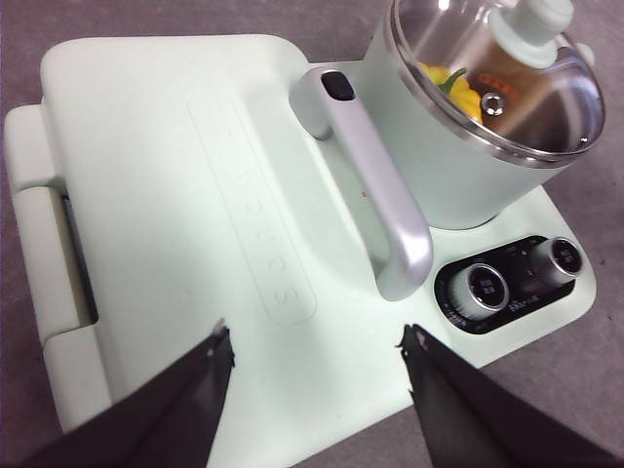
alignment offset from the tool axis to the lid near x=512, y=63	116 mm to the right, then 73 mm up
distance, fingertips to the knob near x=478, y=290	187 mm
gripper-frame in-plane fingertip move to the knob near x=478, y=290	100 mm to the right, then 60 mm down
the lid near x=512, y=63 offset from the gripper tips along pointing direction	184 mm
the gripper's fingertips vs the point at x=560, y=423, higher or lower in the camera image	higher
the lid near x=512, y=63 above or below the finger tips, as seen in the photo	above
